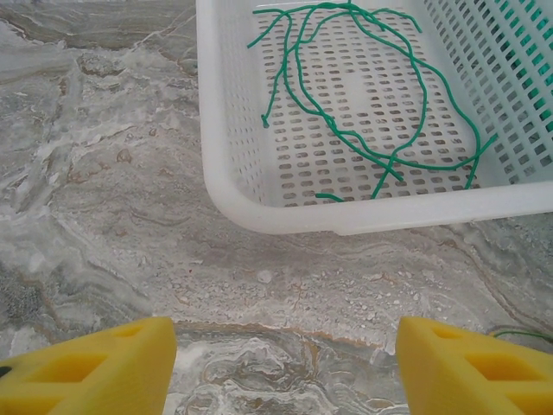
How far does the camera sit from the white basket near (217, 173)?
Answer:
17.3 cm
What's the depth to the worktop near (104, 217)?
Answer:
27.6 cm
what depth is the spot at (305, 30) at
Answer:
36.5 cm
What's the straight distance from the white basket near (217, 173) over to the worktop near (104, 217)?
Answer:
15.4 cm
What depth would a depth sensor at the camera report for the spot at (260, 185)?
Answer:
25.9 cm
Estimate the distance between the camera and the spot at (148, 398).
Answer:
7.7 cm
